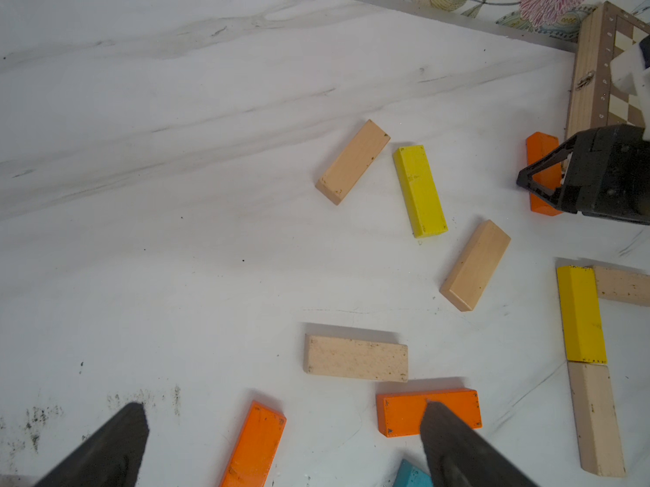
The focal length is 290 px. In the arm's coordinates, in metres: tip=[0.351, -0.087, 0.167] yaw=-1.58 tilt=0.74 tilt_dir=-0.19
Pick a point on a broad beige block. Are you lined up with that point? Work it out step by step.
Broad beige block: at (334, 356)
Going straight down, the gripper lands at: (255, 371)
Offset right in the picture ≈ 0.064 m
Offset up in the picture ≈ 0.011 m
Picture right, in the arm's axes = (cos(yaw), sin(yaw)) = (cos(-1.58), sin(-1.58)) = (-0.009, -1.000)
Picture up, in the arm's axes = (-sin(yaw), cos(yaw)) = (1.000, -0.009)
Move = offset right × picture right + offset up × picture up = 0.064 × (-0.009, -1.000) + 0.011 × (1.000, -0.009) = (0.010, -0.064) m
New position = tip + move = (0.351, -0.087) + (0.010, -0.064) = (0.361, -0.151) m
Distance to move = √(0.010² + (-0.064)²) = 0.065 m
Lined up (within 0.02 m)? 0.065 ≥ 0.02, so no
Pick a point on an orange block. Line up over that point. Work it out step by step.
Orange block: at (244, 480)
Going straight down, the gripper lands at: (255, 371)
Offset right in the picture ≈ -0.007 m
Offset up in the picture ≈ -0.068 m
Picture right, in the arm's axes = (cos(yaw), sin(yaw)) = (cos(-1.58), sin(-1.58)) = (-0.009, -1.000)
Picture up, in the arm's axes = (-sin(yaw), cos(yaw)) = (1.000, -0.009)
Move = offset right × picture right + offset up × picture up = -0.007 × (-0.009, -1.000) + (-0.068) × (1.000, -0.009) = (-0.068, 0.008) m
New position = tip + move = (0.351, -0.087) + (-0.068, 0.008) = (0.283, -0.079) m
Distance to move = √((-0.068)² + 0.008²) = 0.068 m
Already lined up (within 0.02 m)? 0.068 ≥ 0.02, so no
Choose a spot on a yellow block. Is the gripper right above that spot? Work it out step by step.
Yellow block: at (424, 209)
Going straight down, the gripper lands at: (255, 371)
Offset right in the picture ≈ 0.161 m
Offset up in the picture ≈ 0.137 m
Picture right, in the arm's axes = (cos(yaw), sin(yaw)) = (cos(-1.58), sin(-1.58)) = (-0.009, -1.000)
Picture up, in the arm's axes = (-sin(yaw), cos(yaw)) = (1.000, -0.009)
Move = offset right × picture right + offset up × picture up = 0.161 × (-0.009, -1.000) + 0.137 × (1.000, -0.009) = (0.136, -0.162) m
New position = tip + move = (0.351, -0.087) + (0.136, -0.162) = (0.487, -0.249) m
Distance to move = √(0.136² + (-0.162)²) = 0.212 m
Lined up (within 0.02 m)? 0.212 ≥ 0.02, so no
